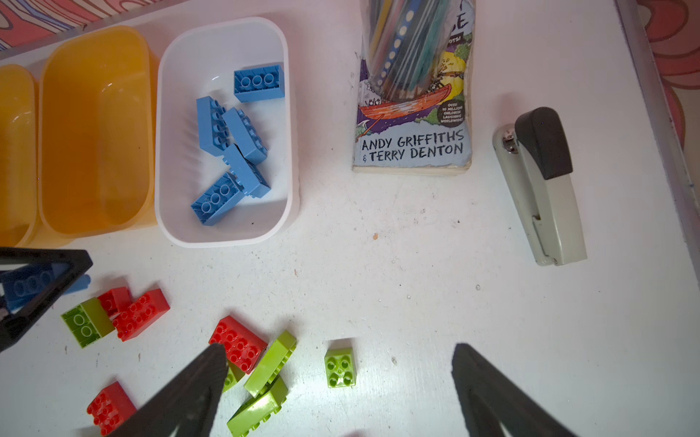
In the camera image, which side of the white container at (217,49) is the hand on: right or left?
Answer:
Right
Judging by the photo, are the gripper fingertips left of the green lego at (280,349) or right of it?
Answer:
Right
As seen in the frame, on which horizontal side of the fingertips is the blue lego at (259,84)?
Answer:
Left
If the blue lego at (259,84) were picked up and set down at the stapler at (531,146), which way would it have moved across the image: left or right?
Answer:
Right
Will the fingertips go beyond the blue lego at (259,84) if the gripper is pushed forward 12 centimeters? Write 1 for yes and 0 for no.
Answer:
0
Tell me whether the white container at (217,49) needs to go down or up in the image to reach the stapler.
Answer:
Down
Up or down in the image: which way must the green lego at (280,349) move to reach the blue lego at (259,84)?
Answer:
Up
